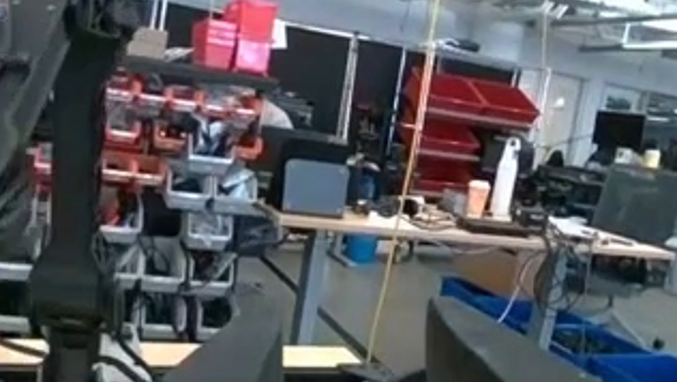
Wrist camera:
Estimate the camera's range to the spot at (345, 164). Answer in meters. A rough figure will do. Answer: 2.5 meters
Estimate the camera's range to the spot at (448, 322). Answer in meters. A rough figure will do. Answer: 0.1 meters
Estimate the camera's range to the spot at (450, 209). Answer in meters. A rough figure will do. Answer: 3.1 meters
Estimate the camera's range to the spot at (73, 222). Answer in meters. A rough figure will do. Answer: 0.6 meters
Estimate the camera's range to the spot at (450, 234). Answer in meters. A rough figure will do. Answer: 2.6 meters
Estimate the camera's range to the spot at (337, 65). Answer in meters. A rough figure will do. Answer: 5.1 meters
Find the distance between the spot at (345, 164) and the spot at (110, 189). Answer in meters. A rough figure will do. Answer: 0.8 meters
